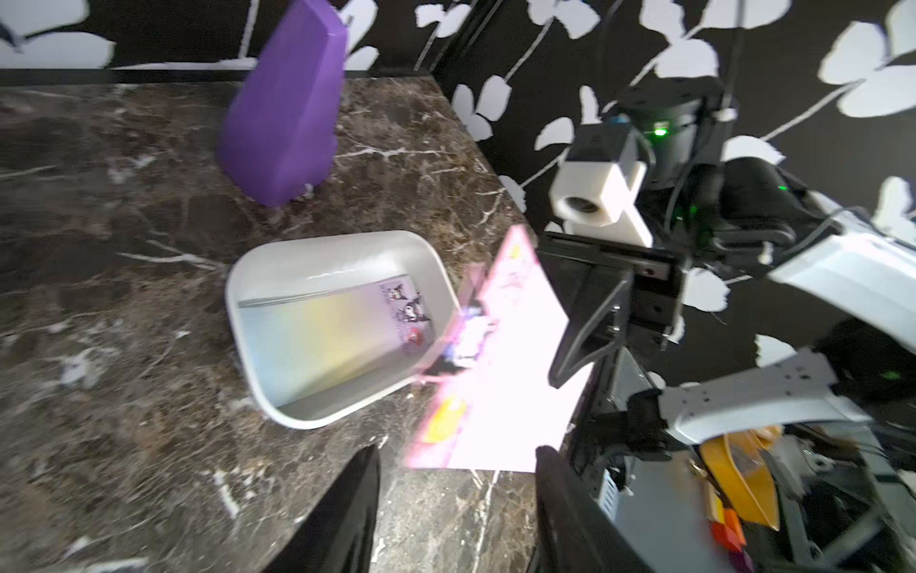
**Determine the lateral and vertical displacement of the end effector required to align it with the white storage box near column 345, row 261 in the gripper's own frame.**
Left: 12.3 centimeters and down: 6.6 centimeters.

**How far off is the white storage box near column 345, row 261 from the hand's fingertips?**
Approximately 31.6 centimeters.

